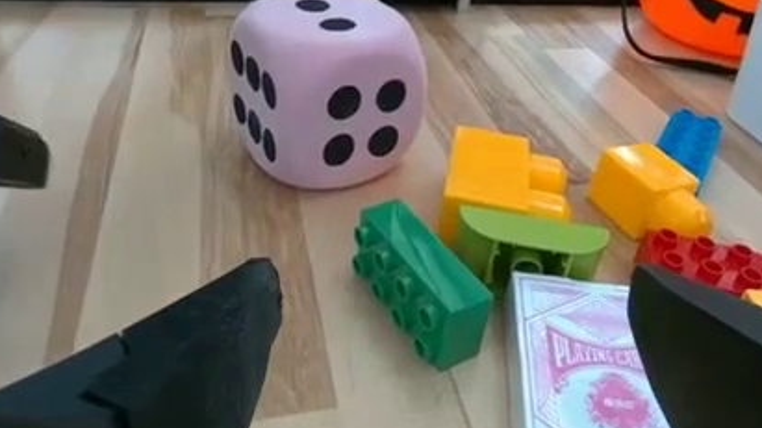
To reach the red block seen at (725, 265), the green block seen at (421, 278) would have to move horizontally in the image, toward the right.
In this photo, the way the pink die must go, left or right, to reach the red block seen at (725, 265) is right.
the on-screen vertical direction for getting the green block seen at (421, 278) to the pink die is up
